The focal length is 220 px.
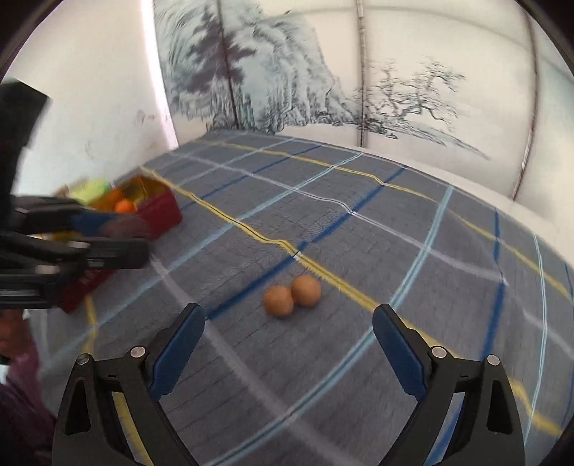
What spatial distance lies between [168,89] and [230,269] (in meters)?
1.144

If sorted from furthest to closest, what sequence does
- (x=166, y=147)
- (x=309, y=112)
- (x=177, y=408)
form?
(x=166, y=147), (x=309, y=112), (x=177, y=408)

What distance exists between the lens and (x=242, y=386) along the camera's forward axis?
130 millimetres

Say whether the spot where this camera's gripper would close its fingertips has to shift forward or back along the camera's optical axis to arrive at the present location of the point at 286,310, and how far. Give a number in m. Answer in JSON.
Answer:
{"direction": "forward", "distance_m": 0.034}

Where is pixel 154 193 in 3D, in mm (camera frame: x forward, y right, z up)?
(334, -236, 88)

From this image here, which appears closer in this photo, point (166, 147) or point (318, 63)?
point (318, 63)

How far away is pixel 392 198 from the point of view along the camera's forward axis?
0.297m

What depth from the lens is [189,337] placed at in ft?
0.285

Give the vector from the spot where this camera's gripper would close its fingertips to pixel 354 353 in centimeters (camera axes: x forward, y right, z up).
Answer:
(1.4, 4.8, -4.5)

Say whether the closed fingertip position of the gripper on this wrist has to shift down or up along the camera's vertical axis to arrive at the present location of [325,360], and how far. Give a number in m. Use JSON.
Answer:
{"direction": "down", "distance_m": 0.048}

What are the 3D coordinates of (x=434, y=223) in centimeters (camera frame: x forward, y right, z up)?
(24.7, 19.5, 2.5)

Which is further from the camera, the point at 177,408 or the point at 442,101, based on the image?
the point at 442,101

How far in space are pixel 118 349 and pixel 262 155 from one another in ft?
1.470

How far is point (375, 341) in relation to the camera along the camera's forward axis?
0.148 metres

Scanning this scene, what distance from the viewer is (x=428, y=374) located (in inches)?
2.11

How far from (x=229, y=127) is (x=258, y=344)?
88.6 centimetres

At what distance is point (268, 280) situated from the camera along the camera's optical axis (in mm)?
203

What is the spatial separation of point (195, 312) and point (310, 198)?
244 mm

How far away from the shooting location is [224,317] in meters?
0.175

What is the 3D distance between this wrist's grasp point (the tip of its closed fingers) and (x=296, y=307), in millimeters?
53

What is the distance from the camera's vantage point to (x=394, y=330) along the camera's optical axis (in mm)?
81

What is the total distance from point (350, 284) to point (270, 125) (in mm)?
710

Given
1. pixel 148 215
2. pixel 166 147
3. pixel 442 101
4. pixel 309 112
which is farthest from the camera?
pixel 166 147

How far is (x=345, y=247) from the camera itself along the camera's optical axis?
0.228m

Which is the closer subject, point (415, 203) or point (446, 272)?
point (446, 272)

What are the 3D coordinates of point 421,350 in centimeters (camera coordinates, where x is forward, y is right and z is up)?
(6.5, 5.0, -4.0)

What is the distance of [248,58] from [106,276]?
0.772 m
